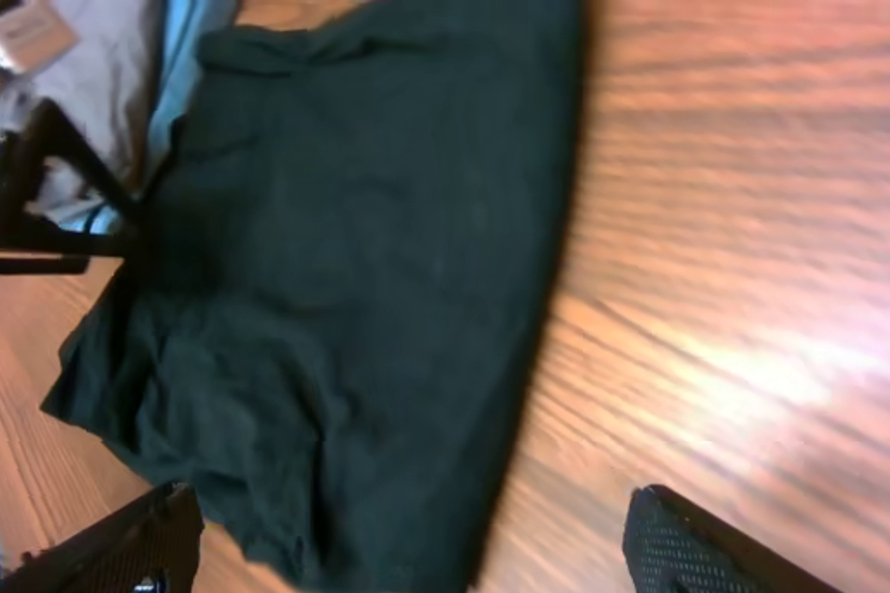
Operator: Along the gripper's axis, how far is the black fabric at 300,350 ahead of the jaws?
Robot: approx. 17.7 centimetres
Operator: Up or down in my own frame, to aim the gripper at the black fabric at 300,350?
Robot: down
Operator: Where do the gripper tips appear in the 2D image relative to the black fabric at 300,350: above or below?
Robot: below
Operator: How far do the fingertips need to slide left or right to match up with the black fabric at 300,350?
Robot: left by 5.8 centimetres
